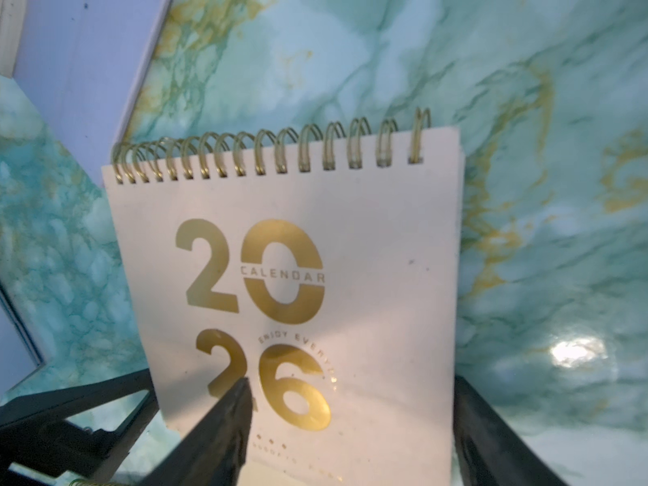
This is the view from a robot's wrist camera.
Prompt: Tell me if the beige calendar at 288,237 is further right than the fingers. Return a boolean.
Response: false

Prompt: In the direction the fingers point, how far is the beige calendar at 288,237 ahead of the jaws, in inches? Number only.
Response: 1.0

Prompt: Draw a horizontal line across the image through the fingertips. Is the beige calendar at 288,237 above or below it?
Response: above

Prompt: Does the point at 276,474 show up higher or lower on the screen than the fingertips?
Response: lower

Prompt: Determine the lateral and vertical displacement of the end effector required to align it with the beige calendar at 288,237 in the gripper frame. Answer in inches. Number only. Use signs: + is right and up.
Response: -0.8, 1.8

